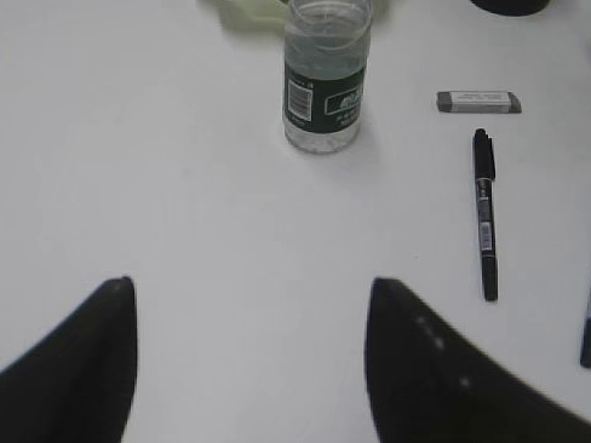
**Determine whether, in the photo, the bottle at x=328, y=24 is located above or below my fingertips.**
Above.

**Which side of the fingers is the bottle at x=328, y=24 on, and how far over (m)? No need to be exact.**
Right by 0.05 m.

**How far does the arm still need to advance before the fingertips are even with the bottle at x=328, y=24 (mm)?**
Around 276 mm.

